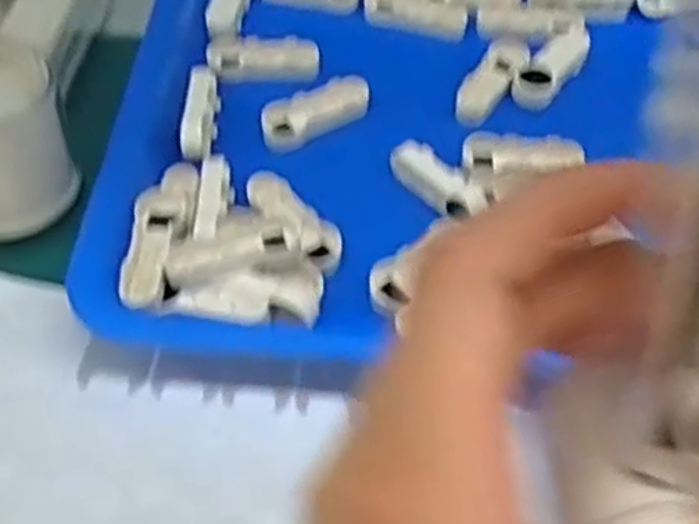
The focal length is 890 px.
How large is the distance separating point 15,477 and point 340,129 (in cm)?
19.4

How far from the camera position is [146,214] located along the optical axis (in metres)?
0.34

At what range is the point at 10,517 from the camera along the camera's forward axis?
0.944 ft

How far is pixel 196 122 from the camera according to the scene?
369 mm

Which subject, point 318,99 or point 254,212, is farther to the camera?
point 318,99

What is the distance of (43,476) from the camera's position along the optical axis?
297mm

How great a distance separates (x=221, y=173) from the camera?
35.6cm

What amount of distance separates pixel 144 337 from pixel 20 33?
5.44 inches

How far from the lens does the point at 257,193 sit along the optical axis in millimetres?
357

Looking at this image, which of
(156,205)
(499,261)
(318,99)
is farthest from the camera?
(318,99)

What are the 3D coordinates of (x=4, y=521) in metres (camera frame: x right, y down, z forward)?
(-0.111, 0.084, 0.287)

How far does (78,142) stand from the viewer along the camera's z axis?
378 mm

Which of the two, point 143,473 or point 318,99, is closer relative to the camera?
point 143,473

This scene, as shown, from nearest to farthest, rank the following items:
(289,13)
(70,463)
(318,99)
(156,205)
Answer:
(70,463)
(156,205)
(318,99)
(289,13)

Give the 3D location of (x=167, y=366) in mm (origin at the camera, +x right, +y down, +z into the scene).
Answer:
(-66, 38, 321)

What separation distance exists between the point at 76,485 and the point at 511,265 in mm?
207

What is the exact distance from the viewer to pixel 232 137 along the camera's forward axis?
0.39 metres

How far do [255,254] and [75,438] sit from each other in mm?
91

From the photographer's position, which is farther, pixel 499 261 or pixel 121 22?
pixel 121 22

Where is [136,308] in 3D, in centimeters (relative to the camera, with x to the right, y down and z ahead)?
(-7.6, 1.7, 31.7)

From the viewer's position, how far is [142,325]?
0.31 m

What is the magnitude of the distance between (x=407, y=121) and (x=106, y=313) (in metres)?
0.16
